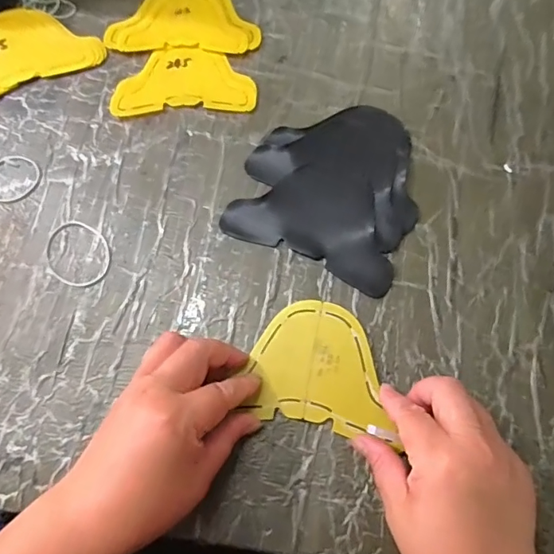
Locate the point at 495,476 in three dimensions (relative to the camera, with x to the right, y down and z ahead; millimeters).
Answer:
(119, 108, 270)

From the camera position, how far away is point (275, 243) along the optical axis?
38.8 cm

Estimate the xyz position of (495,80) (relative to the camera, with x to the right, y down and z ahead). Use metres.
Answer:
(0.196, -0.176, 0.420)

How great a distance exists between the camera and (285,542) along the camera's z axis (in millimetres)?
324

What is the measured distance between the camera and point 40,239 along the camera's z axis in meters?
0.403

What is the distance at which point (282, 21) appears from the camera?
45.1cm

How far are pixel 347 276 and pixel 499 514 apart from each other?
0.588ft

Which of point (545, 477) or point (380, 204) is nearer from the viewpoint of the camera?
point (545, 477)

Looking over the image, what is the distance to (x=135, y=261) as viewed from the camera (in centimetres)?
39.1

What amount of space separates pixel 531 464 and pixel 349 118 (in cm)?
29.4

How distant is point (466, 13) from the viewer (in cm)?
44.1

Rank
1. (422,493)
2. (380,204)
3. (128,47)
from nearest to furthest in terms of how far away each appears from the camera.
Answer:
(422,493) → (380,204) → (128,47)

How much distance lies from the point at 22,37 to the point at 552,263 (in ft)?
1.667

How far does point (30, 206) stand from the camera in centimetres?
41.1

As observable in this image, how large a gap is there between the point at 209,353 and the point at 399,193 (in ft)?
0.648

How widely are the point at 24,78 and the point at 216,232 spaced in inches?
9.58

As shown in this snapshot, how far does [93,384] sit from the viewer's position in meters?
0.365

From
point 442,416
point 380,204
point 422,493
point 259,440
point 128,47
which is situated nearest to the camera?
point 422,493

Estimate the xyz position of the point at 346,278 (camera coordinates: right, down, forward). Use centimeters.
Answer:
(5.4, 0.1, 37.5)

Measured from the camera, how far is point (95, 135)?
0.428 metres

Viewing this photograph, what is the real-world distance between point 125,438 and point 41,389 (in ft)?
0.380

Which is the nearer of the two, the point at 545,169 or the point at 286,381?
the point at 286,381

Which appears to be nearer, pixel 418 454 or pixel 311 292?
pixel 418 454
